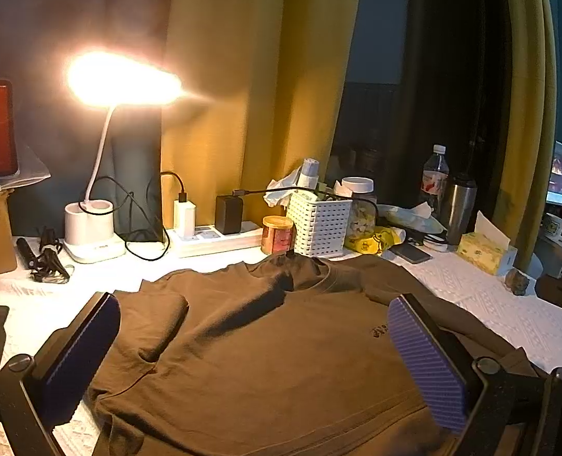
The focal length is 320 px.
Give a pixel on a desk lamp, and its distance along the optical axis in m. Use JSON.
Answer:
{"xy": [123, 81], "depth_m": 0.330}

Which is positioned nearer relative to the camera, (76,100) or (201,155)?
(76,100)

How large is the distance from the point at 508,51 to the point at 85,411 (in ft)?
4.17

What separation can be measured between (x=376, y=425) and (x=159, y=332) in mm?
245

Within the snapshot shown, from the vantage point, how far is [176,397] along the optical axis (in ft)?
0.83

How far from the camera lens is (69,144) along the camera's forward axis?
0.42 meters

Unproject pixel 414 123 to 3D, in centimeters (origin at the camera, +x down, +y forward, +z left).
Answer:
(-38.4, 108.3, -51.0)

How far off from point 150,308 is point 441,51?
1222 millimetres

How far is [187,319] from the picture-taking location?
14.44 inches

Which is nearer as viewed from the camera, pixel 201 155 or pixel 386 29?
pixel 201 155

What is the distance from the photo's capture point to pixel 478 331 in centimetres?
38.3

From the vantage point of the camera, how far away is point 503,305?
0.46 metres

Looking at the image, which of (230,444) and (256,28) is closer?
(230,444)

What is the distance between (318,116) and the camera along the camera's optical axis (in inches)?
21.88

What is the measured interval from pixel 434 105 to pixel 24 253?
4.206 feet

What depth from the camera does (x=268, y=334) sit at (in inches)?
14.45

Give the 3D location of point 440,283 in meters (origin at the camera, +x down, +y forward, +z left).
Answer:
(0.106, 0.530, -0.294)

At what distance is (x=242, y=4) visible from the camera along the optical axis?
0.41 metres
